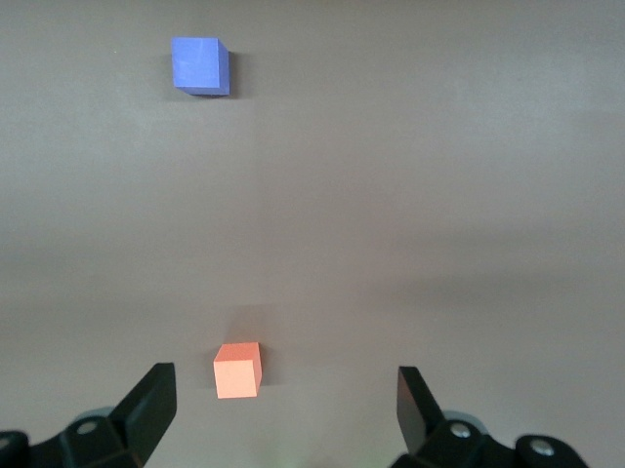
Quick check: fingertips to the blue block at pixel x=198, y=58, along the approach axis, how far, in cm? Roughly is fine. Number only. 35
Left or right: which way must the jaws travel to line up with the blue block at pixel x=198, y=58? left
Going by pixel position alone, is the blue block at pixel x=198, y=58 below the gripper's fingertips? no
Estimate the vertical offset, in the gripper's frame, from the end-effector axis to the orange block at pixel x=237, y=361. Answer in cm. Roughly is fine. down by 18
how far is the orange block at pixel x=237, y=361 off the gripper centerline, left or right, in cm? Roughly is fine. left by 10
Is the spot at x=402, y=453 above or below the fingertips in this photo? below
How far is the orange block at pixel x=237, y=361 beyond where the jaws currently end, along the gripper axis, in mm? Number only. 391
